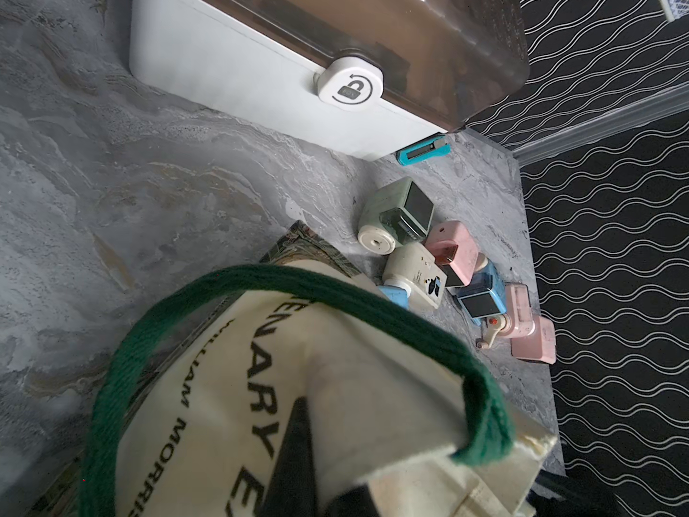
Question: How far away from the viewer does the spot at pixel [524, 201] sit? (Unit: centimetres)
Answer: 86.0

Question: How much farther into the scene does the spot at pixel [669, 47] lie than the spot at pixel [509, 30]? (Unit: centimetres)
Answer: 26.1

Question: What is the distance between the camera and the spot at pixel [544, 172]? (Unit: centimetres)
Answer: 83.1

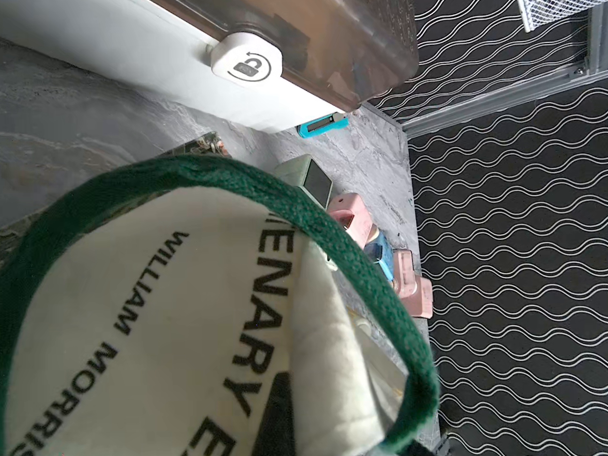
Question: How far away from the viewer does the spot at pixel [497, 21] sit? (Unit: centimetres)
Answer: 54.7

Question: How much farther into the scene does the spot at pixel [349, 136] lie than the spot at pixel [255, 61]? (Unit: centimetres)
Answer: 39.0

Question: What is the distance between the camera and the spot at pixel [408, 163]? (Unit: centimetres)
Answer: 90.7

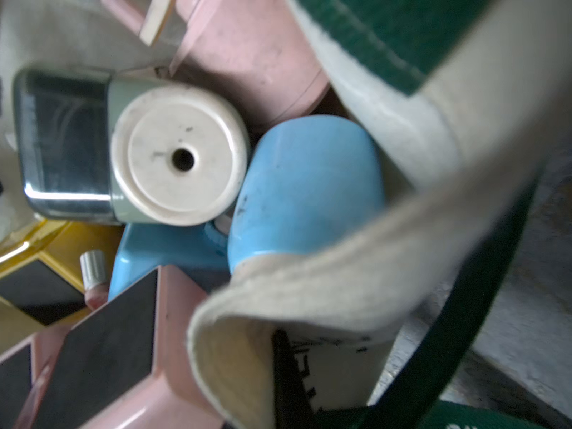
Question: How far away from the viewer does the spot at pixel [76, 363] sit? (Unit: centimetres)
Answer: 9.9

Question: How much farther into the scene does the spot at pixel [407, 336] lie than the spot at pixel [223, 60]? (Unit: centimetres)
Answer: 8.3

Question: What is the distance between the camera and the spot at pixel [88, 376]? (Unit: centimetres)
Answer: 9.3

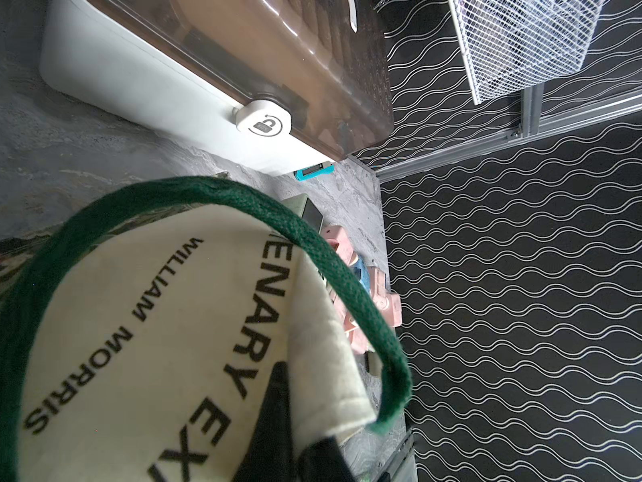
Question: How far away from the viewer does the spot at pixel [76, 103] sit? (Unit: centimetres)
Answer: 23.0

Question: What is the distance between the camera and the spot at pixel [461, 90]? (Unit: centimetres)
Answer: 60.7

